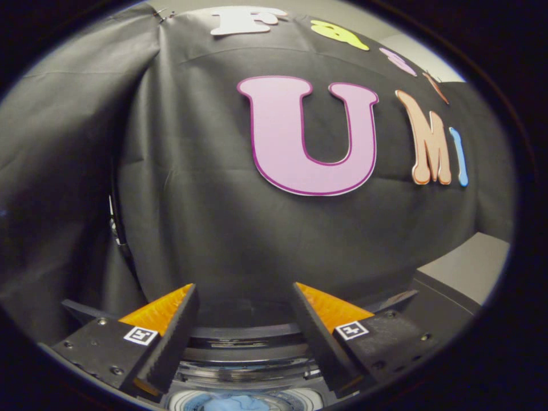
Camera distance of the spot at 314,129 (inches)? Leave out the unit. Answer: 13.0
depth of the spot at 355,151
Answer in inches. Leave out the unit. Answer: 13.4
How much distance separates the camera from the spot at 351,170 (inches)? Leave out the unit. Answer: 13.7
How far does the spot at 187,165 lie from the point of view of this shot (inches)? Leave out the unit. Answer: 12.4
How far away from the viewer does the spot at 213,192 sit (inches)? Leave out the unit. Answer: 13.0
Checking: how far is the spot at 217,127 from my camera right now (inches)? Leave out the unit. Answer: 12.5
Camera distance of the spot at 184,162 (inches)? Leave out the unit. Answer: 12.3
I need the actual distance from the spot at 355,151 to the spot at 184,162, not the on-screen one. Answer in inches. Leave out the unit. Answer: 13.2
